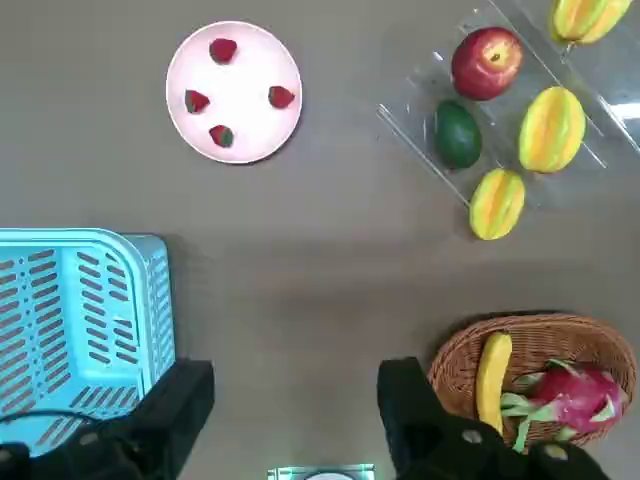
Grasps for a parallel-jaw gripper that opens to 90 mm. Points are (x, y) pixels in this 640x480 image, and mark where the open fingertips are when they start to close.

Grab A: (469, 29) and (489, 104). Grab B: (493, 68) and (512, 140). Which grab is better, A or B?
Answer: A

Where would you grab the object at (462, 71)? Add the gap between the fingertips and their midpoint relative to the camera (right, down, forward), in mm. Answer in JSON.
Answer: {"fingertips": [[464, 31], [496, 100]], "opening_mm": 90, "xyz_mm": [190, -213, 461]}

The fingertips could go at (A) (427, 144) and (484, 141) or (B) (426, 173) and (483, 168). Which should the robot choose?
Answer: A

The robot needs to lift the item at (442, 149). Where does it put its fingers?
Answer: [[426, 144], [485, 134]]

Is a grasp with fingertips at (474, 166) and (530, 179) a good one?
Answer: No

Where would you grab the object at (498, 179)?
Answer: [[465, 200], [521, 214]]

